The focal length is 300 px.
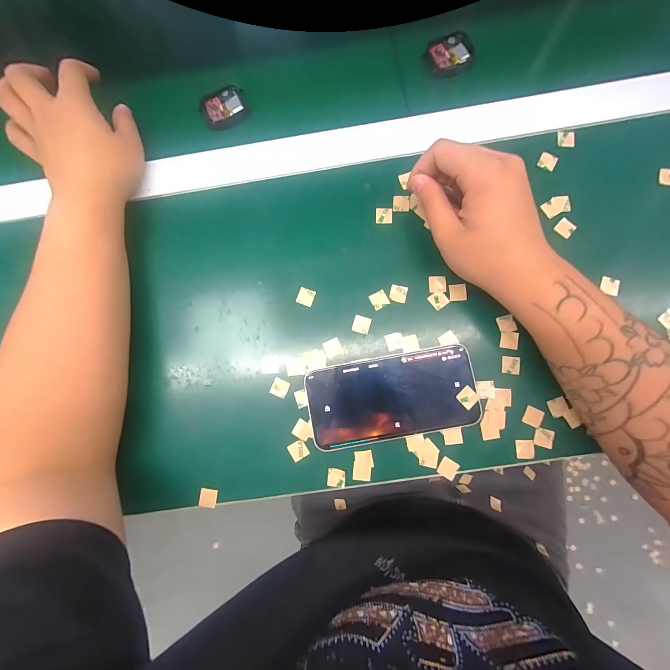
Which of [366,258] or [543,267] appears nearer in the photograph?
[543,267]

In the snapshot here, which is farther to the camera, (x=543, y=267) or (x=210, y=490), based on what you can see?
(x=210, y=490)

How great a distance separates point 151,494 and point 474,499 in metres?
0.381

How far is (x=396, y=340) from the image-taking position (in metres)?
0.275

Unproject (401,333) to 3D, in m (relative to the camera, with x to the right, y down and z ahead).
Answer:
(0.060, -0.002, 0.277)

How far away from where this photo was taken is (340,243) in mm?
289

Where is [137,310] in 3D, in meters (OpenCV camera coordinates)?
(-0.188, -0.023, 0.290)

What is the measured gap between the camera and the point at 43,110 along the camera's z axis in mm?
264

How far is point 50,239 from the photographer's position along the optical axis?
248mm

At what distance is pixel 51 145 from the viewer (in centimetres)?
26.2

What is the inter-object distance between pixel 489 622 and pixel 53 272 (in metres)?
0.414

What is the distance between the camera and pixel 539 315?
223 millimetres

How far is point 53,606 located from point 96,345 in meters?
0.171

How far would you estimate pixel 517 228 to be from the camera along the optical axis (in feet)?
0.690

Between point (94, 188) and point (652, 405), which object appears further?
point (94, 188)

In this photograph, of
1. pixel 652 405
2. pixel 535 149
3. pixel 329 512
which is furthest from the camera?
pixel 329 512

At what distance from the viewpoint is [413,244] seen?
28.6cm

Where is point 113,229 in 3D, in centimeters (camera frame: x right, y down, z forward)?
(-19.9, -9.5, 27.4)

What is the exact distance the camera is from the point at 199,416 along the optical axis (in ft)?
0.916

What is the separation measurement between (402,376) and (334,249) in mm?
134

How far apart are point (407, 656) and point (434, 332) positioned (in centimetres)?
22.1

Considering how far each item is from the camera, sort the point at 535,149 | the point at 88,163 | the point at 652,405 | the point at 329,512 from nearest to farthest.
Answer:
1. the point at 652,405
2. the point at 88,163
3. the point at 535,149
4. the point at 329,512

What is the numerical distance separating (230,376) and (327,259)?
14.3cm
